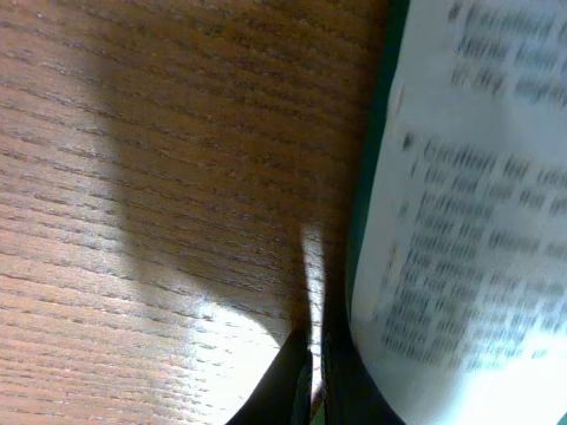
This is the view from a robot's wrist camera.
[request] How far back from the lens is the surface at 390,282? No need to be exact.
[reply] 7 centimeters
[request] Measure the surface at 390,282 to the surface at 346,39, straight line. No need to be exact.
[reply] 5 centimeters
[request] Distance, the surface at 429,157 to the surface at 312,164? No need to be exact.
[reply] 2 centimeters
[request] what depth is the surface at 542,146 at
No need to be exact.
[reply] 6 centimeters
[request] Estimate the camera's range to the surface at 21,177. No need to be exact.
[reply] 7 centimeters
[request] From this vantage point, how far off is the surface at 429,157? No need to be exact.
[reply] 6 centimeters
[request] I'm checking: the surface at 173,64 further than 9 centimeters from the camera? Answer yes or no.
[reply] no
